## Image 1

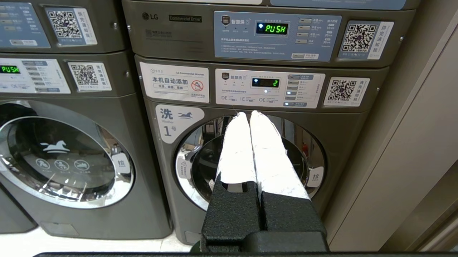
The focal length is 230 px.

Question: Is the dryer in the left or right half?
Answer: Left.

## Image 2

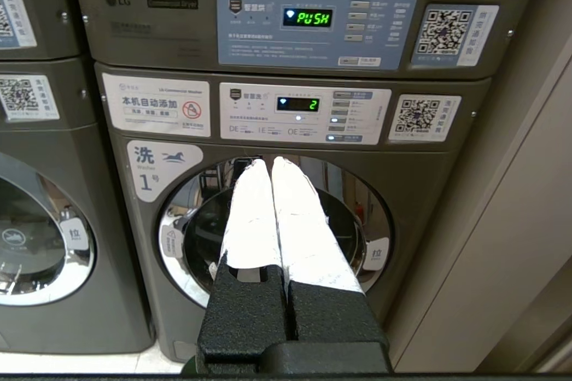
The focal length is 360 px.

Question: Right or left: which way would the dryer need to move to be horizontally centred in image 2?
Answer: Right.

